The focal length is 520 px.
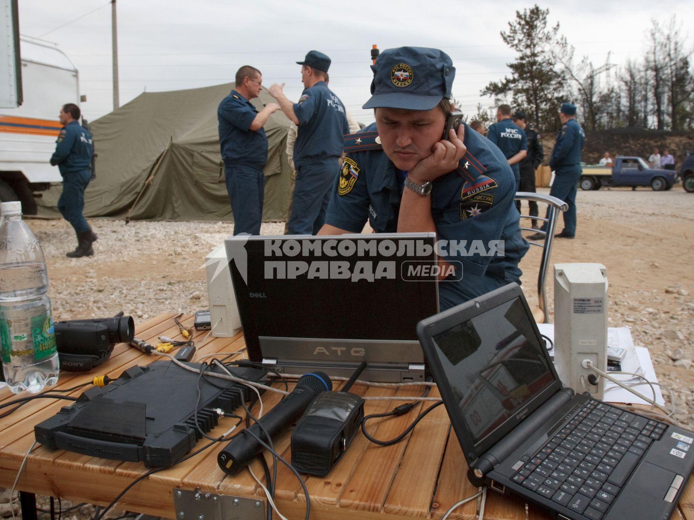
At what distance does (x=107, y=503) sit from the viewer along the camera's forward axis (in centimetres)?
103

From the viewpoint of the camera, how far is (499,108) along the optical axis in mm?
7451

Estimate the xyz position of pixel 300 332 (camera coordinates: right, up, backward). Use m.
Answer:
(-0.12, -0.19, -1.32)

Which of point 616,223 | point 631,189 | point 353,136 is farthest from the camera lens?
point 631,189

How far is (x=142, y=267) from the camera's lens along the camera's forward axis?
612cm

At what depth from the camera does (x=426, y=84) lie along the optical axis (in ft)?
4.93

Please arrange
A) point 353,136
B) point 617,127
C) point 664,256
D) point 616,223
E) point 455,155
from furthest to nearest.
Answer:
point 617,127 > point 616,223 > point 664,256 > point 353,136 > point 455,155

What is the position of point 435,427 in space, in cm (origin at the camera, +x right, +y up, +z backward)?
(19, -37, -114)

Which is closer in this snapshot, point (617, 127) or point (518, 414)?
point (518, 414)

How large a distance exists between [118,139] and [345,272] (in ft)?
39.2

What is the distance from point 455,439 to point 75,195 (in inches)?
264

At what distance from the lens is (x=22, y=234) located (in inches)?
63.7

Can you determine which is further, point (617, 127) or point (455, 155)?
point (617, 127)

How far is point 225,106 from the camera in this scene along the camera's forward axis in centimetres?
453

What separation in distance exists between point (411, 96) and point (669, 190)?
20.8 m

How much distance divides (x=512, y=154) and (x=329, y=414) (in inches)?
273

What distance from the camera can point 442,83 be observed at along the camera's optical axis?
1522 millimetres

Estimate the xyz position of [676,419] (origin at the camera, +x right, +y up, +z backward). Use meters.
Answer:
(1.54, -0.74, -2.43)

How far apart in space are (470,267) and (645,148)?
36138 millimetres

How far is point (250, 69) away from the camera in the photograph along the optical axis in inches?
184

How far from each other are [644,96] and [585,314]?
47.6 metres

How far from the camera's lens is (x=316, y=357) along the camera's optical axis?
1.35 metres

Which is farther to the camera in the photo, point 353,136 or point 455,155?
point 353,136
